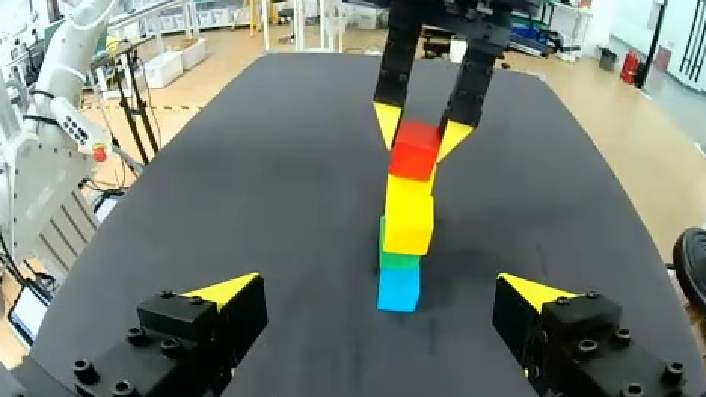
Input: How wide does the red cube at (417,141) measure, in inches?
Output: 1.2 inches.
